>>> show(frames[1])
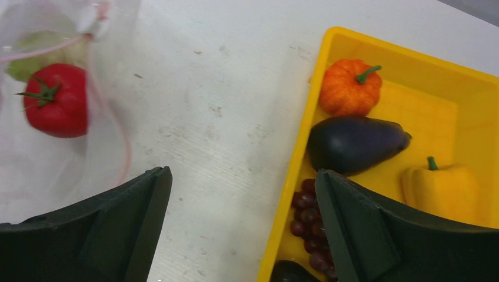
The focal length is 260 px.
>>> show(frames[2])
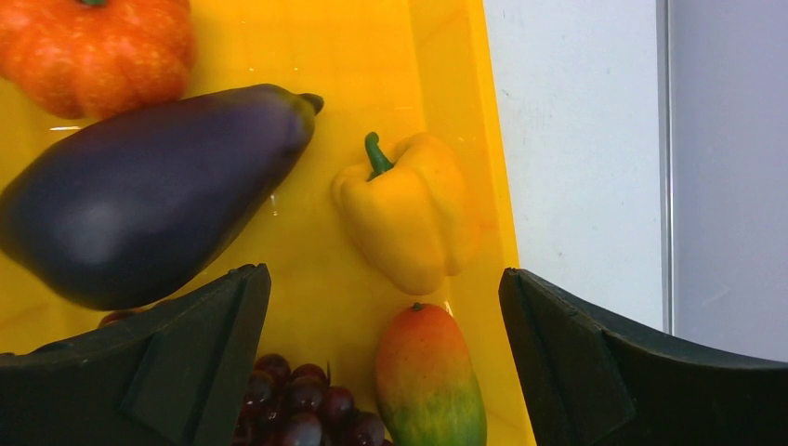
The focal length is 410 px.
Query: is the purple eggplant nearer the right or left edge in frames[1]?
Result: Right.
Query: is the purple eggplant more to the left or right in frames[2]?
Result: Left.
